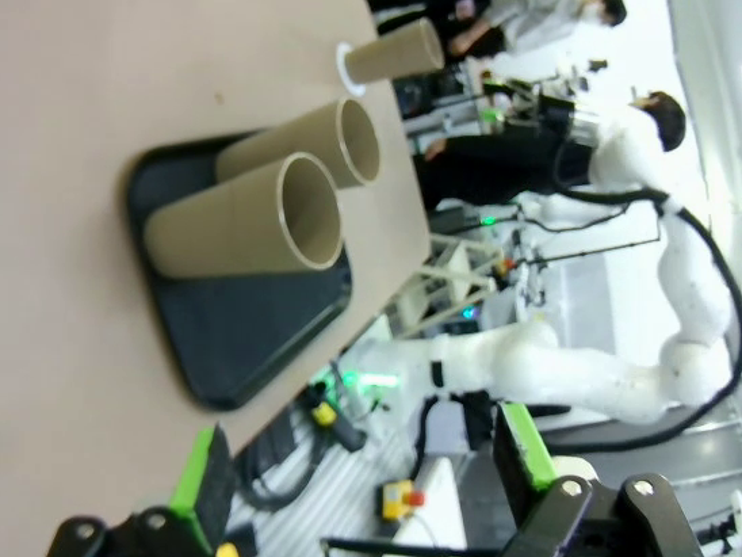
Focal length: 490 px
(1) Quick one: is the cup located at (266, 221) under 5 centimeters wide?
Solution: no
